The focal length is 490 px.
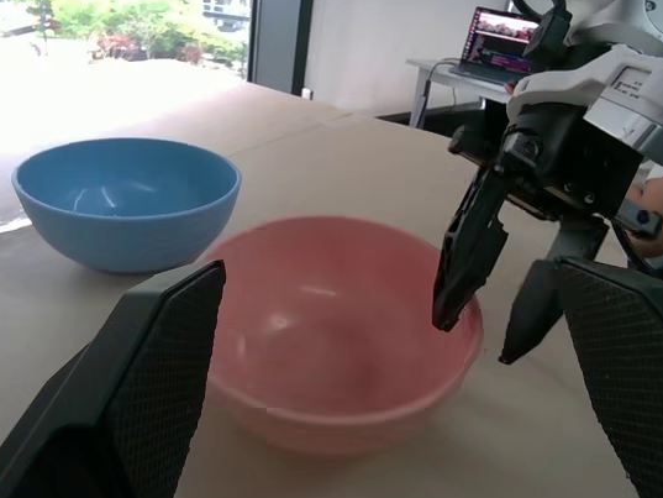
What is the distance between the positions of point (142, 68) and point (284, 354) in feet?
2.302

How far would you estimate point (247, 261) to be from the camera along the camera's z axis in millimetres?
269

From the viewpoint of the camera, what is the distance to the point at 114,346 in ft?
0.218

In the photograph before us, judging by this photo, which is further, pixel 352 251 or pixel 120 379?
pixel 352 251

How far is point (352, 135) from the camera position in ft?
2.062

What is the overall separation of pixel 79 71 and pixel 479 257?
753 millimetres

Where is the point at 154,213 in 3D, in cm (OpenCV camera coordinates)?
(-13.1, -2.7, 36.6)

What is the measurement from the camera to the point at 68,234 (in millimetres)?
275

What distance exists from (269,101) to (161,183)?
39.4 cm

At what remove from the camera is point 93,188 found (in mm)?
356

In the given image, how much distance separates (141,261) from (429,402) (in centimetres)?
19.7

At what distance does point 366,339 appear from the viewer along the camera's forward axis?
27.2cm

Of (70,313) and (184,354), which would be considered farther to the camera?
(70,313)

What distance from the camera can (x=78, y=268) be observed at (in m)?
0.307

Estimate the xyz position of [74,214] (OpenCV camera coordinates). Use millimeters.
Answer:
(-138, -19, 265)

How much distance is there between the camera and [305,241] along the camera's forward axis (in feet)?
0.934

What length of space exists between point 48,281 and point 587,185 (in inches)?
11.50

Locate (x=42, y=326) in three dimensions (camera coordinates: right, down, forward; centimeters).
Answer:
(-15.2, 4.1, 26.0)

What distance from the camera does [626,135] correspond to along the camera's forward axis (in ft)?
0.464

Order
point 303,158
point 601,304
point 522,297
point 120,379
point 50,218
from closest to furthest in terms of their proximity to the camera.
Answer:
1. point 120,379
2. point 601,304
3. point 522,297
4. point 50,218
5. point 303,158

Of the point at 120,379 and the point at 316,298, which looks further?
the point at 316,298

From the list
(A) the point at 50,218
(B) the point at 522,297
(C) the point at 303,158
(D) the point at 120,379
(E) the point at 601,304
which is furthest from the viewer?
(C) the point at 303,158

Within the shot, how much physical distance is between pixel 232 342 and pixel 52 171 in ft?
0.612
